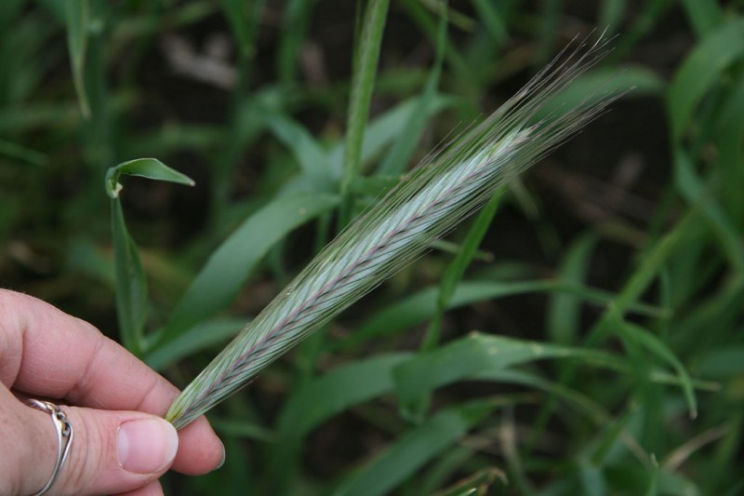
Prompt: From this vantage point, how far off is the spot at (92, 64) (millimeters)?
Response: About 471 mm.

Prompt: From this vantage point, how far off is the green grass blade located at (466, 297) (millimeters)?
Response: About 422 mm.

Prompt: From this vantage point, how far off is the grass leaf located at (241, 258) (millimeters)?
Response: About 383 mm.

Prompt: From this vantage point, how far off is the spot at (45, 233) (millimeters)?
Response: About 552 mm.

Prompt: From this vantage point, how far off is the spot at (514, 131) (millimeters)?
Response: About 321 mm.

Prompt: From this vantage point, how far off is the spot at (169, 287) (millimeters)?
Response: About 540 mm.

